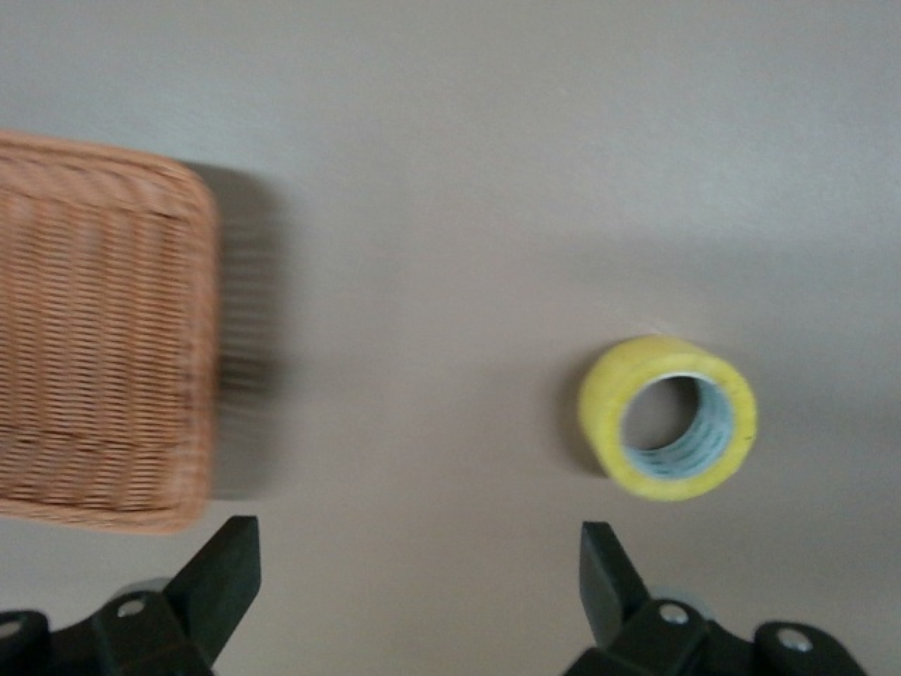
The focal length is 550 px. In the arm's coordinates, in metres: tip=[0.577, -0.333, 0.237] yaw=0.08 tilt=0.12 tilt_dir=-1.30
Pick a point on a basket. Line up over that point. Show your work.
Basket: at (107, 228)
Going straight down, the gripper lands at: (433, 361)
Error right in the picture ≈ -0.219 m
Error up in the picture ≈ 0.100 m
Picture right, in the arm's axes = (cos(yaw), sin(yaw)) = (cos(0.08), sin(0.08)) = (0.997, 0.080)
Picture up, in the arm's axes = (-sin(yaw), cos(yaw)) = (-0.080, 0.997)
Move = error right · picture right + error up · picture up = -0.219 · (0.997, 0.080) + 0.100 · (-0.080, 0.997) = (-0.226, 0.082) m
Target = tip + move = (0.577, -0.333) + (-0.226, 0.082) = (0.351, -0.251) m
Length of the move = √((-0.226)² + 0.082²) = 0.240 m
Lined up before moving (within 0.02 m)? 0.240 ≥ 0.02, so no
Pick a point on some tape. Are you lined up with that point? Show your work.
Tape: at (686, 468)
Going straight down, the gripper lands at: (433, 361)
Error right in the picture ≈ 0.179 m
Error up in the picture ≈ -0.076 m
Picture right, in the arm's axes = (cos(yaw), sin(yaw)) = (cos(0.08), sin(0.08)) = (0.997, 0.080)
Picture up, in the arm's axes = (-sin(yaw), cos(yaw)) = (-0.080, 0.997)
Move = error right · picture right + error up · picture up = 0.179 · (0.997, 0.080) + (-0.076) · (-0.080, 0.997) = (0.185, -0.061) m
Target = tip + move = (0.577, -0.333) + (0.185, -0.061) = (0.762, -0.394) m
Length of the move = √(0.185² + (-0.061)²) = 0.195 m
Lined up (within 0.02 m)? 0.195 ≥ 0.02, so no
